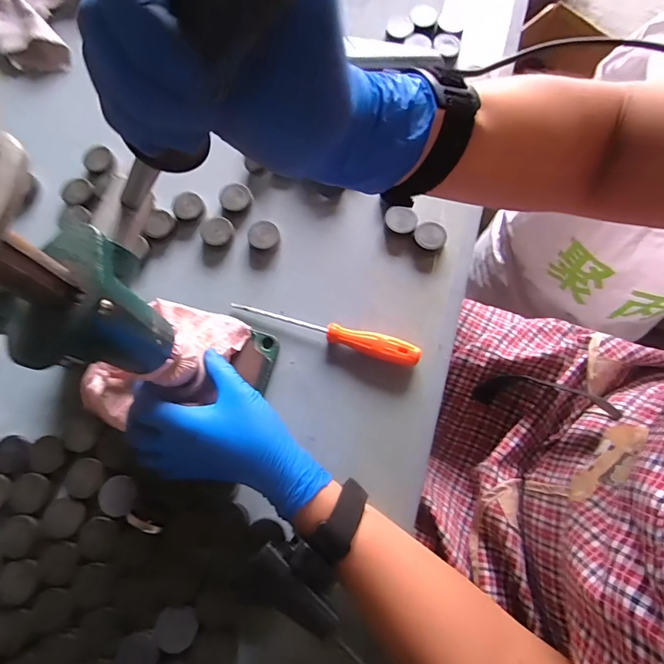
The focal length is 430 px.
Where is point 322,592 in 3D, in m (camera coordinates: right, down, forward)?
(-0.006, 0.175, 0.290)

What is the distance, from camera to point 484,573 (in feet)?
1.31

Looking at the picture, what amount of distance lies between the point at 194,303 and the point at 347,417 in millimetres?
195

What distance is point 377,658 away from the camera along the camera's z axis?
28.8 cm

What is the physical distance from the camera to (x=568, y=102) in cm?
26.5

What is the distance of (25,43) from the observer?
0.53m

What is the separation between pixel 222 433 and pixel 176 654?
17.9cm

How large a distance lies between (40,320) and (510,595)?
0.44m

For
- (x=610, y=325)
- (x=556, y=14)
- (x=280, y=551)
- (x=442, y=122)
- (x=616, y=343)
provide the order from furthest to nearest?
(x=556, y=14), (x=610, y=325), (x=616, y=343), (x=280, y=551), (x=442, y=122)

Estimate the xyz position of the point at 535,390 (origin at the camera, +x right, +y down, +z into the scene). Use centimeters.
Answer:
(21.3, 6.1, 45.3)

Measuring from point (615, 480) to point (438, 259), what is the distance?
251 millimetres

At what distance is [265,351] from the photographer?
0.41 m

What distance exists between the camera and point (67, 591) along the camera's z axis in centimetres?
35.2

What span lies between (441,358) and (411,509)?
5.66 inches

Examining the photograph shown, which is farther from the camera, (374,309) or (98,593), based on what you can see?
(374,309)

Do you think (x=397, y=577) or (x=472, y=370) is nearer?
(x=397, y=577)

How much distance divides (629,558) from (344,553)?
168mm

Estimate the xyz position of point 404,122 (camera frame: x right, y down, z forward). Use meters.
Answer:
(0.034, -0.099, 0.204)

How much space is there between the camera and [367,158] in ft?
0.68

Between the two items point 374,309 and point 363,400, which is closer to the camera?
point 363,400

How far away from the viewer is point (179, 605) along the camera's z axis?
0.35 m

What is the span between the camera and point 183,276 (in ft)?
1.48

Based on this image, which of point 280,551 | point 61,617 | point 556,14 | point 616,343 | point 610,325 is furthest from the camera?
point 556,14
